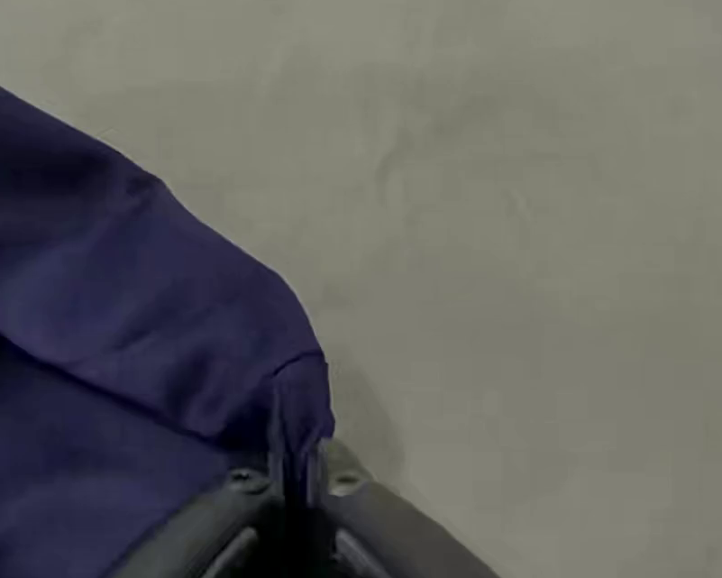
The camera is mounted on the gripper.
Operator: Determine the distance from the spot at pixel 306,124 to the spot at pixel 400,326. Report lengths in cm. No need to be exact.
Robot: Approximately 10 centimeters
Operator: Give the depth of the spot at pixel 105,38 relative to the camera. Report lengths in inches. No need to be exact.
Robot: Approximately 10 inches
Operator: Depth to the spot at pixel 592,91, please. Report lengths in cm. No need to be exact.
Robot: Approximately 20 centimeters
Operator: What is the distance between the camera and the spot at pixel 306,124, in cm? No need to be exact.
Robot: Approximately 19 centimeters
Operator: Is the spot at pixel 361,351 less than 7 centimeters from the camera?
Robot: No
